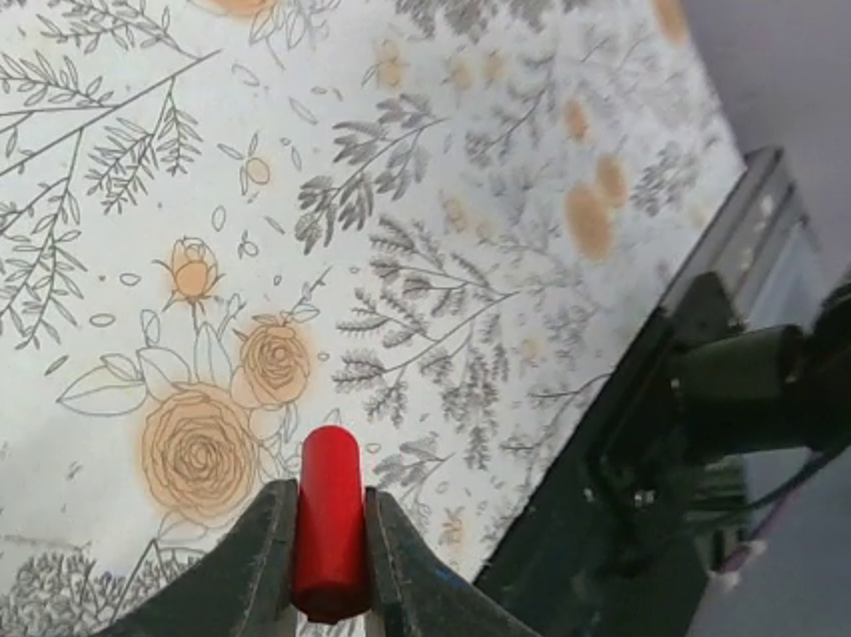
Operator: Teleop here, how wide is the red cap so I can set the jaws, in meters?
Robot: 0.010 metres
